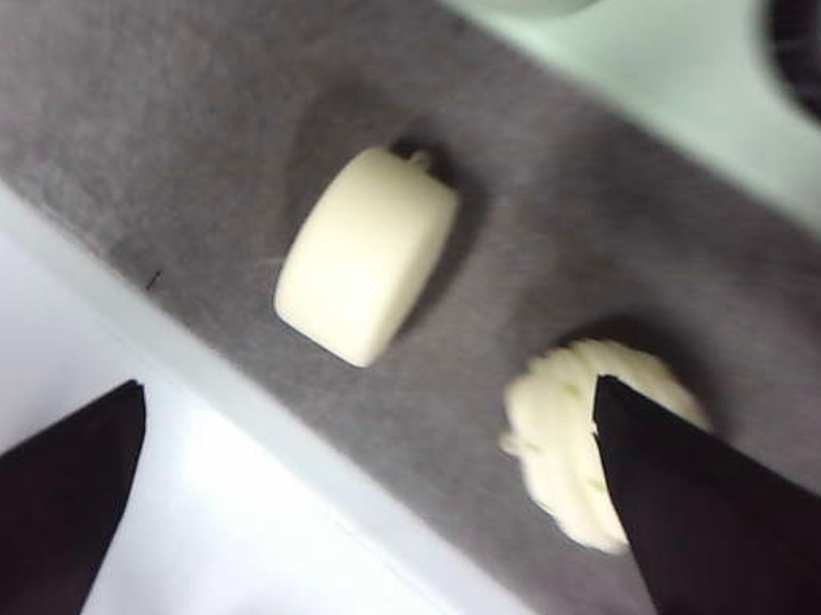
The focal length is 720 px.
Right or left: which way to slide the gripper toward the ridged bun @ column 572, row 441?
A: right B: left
A

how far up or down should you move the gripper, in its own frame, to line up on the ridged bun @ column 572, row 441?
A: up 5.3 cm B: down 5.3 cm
B

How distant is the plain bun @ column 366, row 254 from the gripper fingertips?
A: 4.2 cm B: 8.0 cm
B

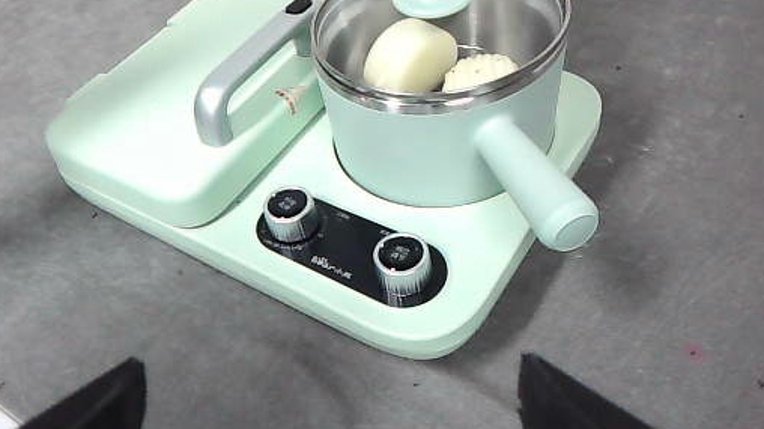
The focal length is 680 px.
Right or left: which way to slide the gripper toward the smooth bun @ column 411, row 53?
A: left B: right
B

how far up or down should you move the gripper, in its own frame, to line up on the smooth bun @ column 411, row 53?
Up 1.2 cm.

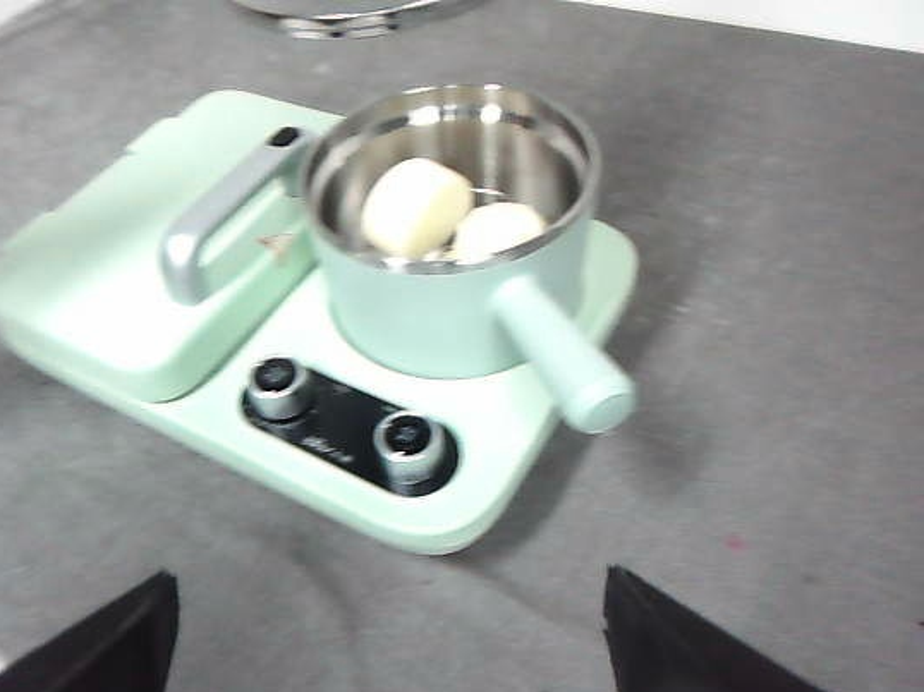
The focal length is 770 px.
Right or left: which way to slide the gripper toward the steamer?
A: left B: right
B

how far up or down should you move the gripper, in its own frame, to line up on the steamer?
Up 0.3 cm.

